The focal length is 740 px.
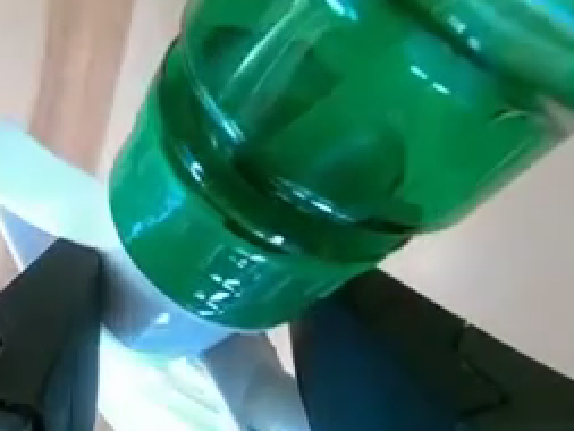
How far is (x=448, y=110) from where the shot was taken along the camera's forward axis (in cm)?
6.9

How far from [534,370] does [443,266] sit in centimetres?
11.1

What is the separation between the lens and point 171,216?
75 millimetres

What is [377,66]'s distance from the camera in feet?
0.221

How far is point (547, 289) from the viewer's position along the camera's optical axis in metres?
0.182

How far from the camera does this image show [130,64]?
16.7 cm

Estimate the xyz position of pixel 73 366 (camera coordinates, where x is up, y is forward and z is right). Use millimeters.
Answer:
(-14, 66, -19)

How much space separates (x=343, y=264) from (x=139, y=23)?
106mm

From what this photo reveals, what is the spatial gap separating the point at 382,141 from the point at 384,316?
0.82 inches

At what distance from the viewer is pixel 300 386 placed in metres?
0.101

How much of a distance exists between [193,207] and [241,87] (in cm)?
1.3

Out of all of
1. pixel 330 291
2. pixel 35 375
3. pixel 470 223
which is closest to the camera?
pixel 35 375

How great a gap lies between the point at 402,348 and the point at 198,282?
21mm

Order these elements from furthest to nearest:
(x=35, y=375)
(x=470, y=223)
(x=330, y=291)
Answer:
1. (x=470, y=223)
2. (x=330, y=291)
3. (x=35, y=375)

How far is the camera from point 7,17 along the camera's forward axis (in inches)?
6.46

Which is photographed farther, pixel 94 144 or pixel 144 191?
pixel 94 144

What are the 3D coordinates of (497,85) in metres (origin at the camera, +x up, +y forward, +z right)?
(0.012, 0.069, 0.018)

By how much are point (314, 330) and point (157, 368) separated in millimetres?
22

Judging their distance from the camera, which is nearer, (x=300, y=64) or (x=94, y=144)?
(x=300, y=64)

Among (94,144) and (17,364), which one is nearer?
(17,364)

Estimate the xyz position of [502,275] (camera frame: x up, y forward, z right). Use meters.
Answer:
(-0.013, 0.182, 0.047)

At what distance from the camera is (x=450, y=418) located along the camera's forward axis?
0.065 metres

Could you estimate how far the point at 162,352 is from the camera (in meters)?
0.096
